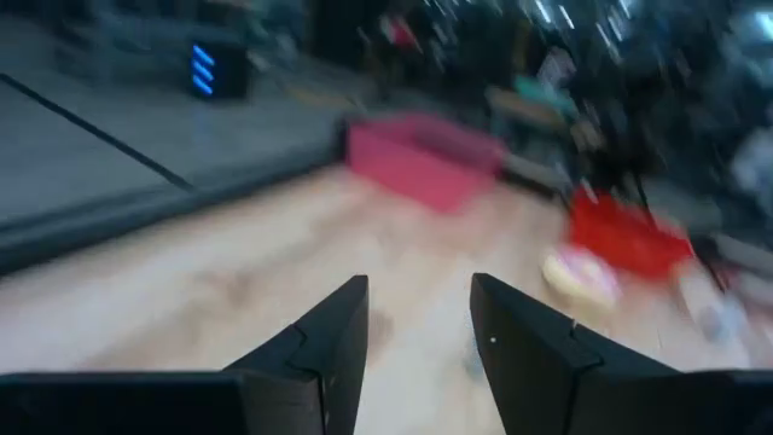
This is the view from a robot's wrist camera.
Along the approach axis only, how far from the fingertips to the donut, in meters? Number only.

0.291

The donut left of the gripper?

No.

